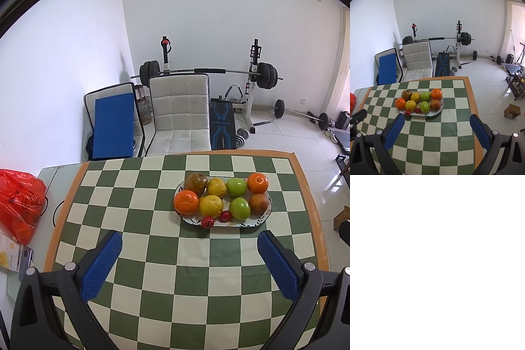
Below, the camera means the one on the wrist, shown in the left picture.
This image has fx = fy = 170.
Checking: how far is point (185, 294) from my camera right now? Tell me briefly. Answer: The camera is 12.5 inches from point (185, 294).
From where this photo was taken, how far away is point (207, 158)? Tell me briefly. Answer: Its depth is about 23.0 inches.
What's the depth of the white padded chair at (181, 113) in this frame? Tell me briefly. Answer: It's 44.8 inches away.
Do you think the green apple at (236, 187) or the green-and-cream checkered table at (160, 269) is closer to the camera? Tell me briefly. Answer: It's the green-and-cream checkered table.
